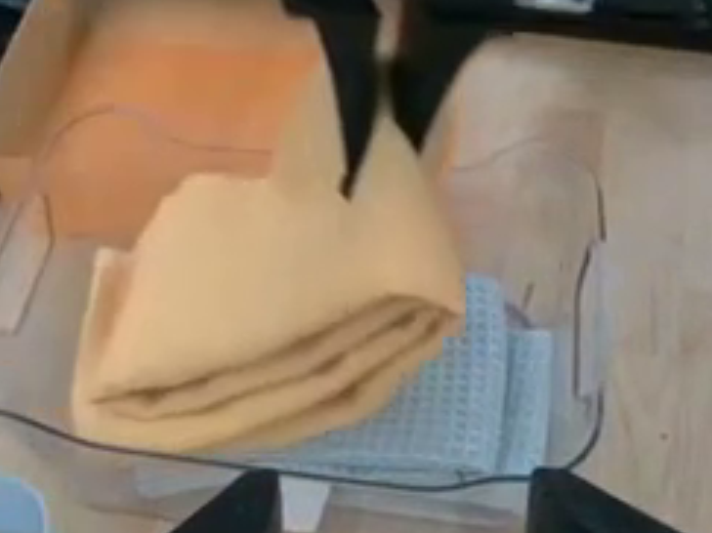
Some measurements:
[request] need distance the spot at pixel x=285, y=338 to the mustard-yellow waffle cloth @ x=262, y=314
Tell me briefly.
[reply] 14 millimeters or so.
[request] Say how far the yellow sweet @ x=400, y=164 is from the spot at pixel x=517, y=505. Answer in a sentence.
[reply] I don't see a yellow sweet.
